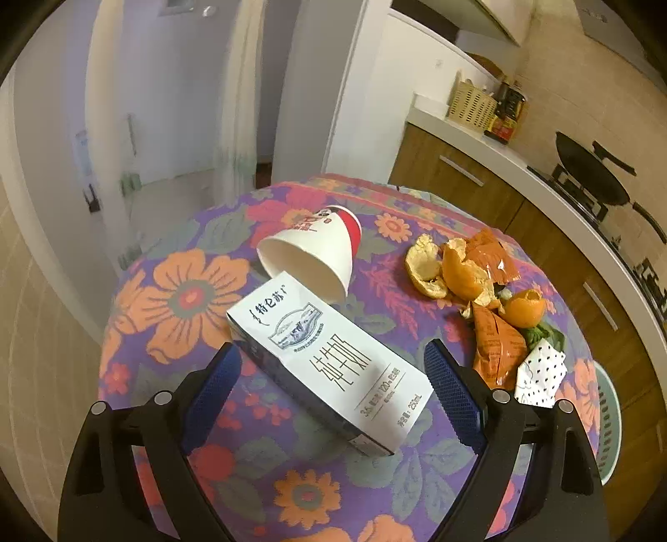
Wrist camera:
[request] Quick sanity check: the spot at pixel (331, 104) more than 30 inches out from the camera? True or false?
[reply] false
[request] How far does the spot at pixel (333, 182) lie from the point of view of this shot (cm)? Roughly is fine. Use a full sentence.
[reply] The z-distance from the camera to the spot at pixel (333, 182) is 37 centimeters.
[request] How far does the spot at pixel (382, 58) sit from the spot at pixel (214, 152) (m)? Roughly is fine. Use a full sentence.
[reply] The segment joining the spot at pixel (214, 152) and the spot at pixel (382, 58) has a length of 0.62 meters.
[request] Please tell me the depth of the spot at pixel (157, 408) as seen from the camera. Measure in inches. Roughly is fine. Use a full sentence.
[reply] The depth of the spot at pixel (157, 408) is 2 inches.
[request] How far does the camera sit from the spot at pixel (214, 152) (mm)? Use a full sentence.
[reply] The spot at pixel (214, 152) appears at a camera distance of 749 millimeters.
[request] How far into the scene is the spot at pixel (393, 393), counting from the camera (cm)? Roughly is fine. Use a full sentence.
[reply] From the viewpoint of this photo, the spot at pixel (393, 393) is 14 centimeters away.
